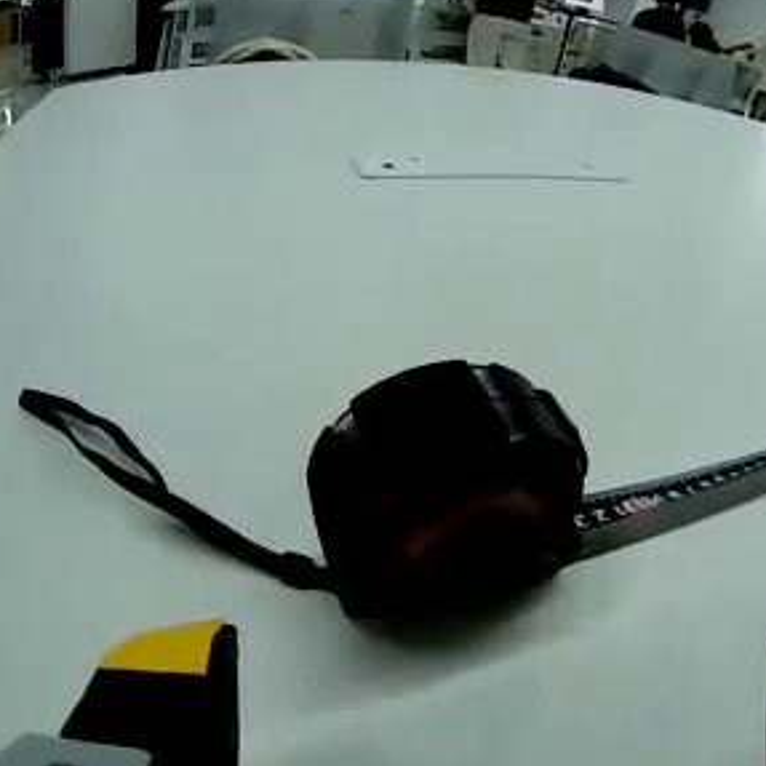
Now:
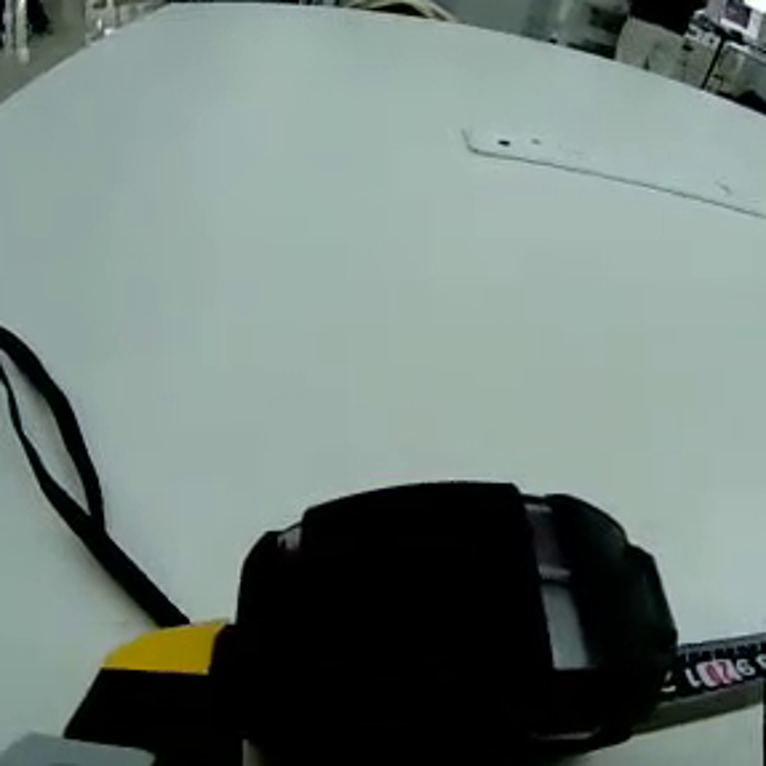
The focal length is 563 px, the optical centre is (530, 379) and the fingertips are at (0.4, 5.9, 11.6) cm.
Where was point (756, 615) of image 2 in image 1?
[661, 467]
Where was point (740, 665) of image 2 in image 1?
[655, 499]
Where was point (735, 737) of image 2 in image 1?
[663, 552]
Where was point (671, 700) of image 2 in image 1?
[605, 527]
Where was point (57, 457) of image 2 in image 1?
[116, 465]
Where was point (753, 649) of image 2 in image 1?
[663, 488]
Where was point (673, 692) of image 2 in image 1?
[607, 520]
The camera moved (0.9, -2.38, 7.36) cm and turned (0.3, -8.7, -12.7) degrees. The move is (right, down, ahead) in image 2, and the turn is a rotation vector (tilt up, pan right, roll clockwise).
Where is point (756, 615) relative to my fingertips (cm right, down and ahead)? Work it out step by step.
Same point in image 1: (661, 467)
Lens distortion: too large to triangulate
Estimated depth ≈ 17.9 cm
Right of the camera ≈ 8.2 cm
Down from the camera ≈ 8.5 cm
Offset = (right, down, depth) − fingertips = (8.2, 8.5, 17.9) − (0.4, 5.9, 11.6) = (7.8, 2.6, 6.3) cm
Between the fingers? no
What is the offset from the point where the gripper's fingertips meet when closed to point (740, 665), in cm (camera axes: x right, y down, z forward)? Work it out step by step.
Same point in image 1: (655, 499)
Lens distortion: too large to triangulate
Estimated depth ≈ 15.6 cm
Right of the camera ≈ 6.8 cm
Down from the camera ≈ 9.3 cm
Offset = (right, down, depth) − fingertips = (6.8, 9.3, 15.6) − (0.4, 5.9, 11.6) = (6.4, 3.4, 4.0) cm
Between the fingers? no
